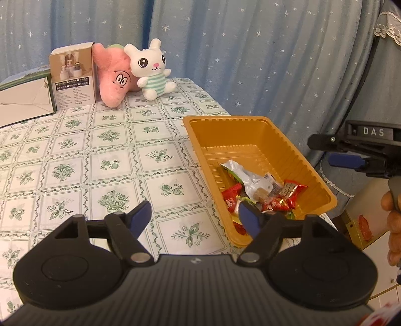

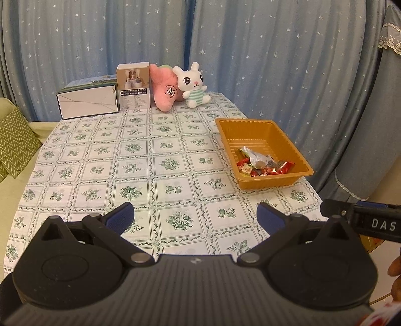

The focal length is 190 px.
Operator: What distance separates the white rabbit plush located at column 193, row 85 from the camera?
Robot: 73.8 centimeters
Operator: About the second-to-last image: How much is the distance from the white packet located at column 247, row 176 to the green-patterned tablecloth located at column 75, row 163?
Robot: 33.8 centimeters
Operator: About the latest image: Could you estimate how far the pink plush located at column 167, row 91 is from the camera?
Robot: 75.2 centimeters
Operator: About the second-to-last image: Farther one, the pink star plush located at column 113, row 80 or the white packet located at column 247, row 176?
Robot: the pink star plush
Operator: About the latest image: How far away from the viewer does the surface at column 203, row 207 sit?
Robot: 40.7 centimeters
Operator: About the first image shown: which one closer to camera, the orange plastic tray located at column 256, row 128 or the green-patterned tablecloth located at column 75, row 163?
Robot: the green-patterned tablecloth
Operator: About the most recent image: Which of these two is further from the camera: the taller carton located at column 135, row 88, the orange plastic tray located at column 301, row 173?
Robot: the taller carton
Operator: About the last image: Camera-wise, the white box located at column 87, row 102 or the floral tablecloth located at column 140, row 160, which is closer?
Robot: the floral tablecloth
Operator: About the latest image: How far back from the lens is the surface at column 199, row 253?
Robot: 32.0 centimeters
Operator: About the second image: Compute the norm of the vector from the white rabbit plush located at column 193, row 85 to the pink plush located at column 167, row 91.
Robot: 11.4 centimeters
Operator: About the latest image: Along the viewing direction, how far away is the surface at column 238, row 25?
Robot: 79.7 centimeters
